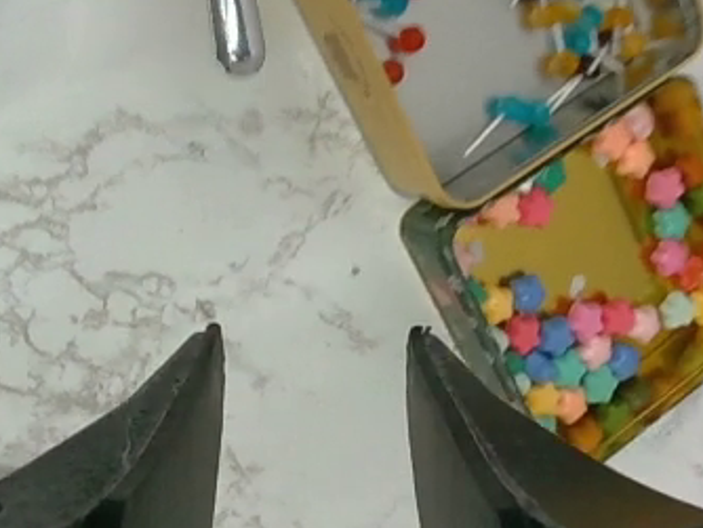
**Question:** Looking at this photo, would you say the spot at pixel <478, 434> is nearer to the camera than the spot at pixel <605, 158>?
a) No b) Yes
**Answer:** b

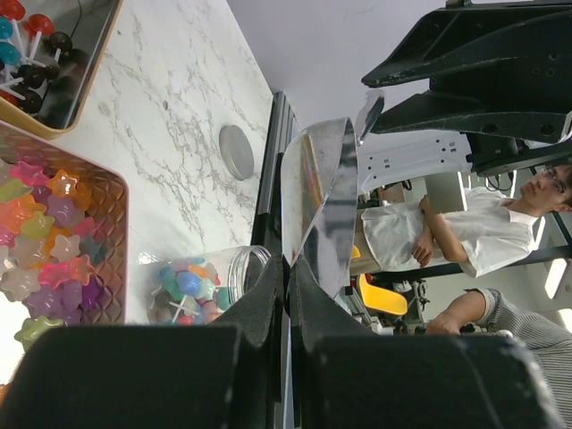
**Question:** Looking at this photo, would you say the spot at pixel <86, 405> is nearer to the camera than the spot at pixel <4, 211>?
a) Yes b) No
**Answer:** a

